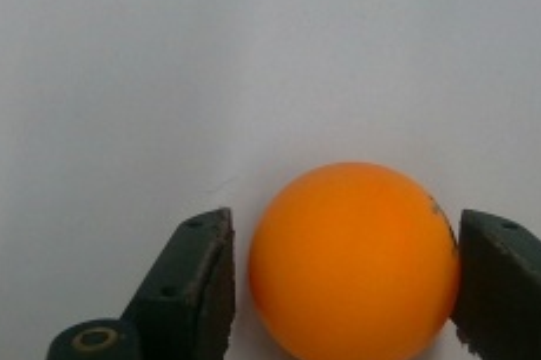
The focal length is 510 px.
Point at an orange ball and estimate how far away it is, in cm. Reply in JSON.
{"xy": [354, 262], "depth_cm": 7.6}
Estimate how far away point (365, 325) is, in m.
0.089
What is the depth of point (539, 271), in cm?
7.1
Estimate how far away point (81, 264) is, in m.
0.130
